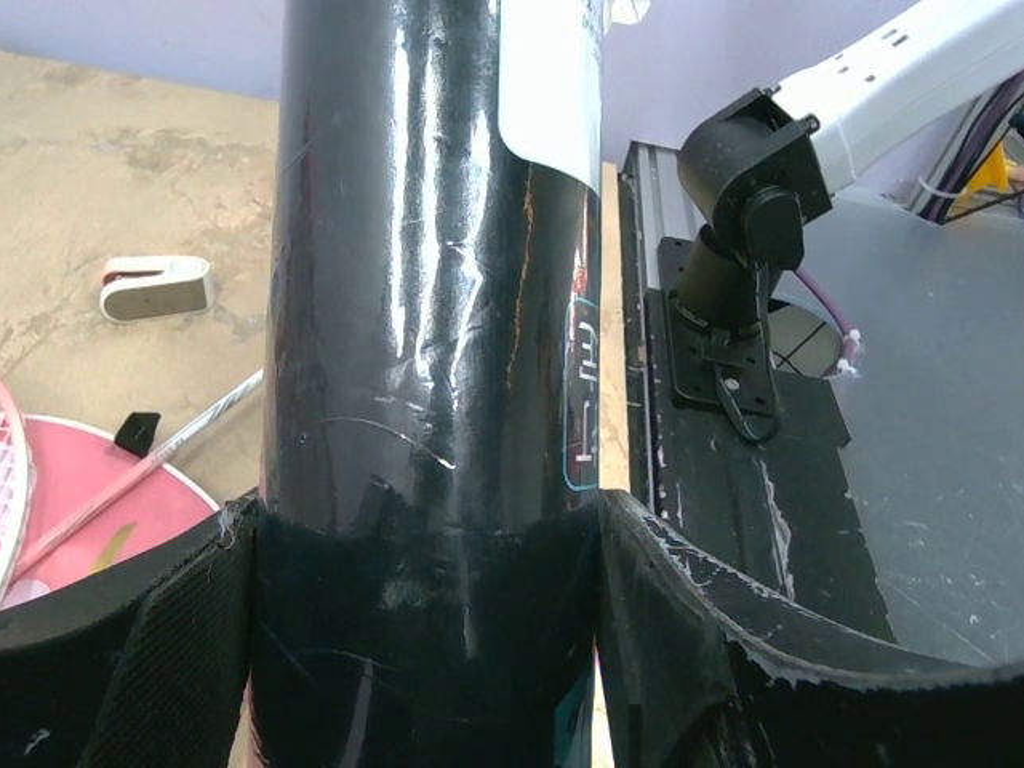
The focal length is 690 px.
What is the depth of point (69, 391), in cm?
37.9
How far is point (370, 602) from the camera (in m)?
0.10
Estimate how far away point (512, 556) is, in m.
0.11
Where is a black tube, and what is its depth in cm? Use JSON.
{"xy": [423, 639], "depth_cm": 10.2}
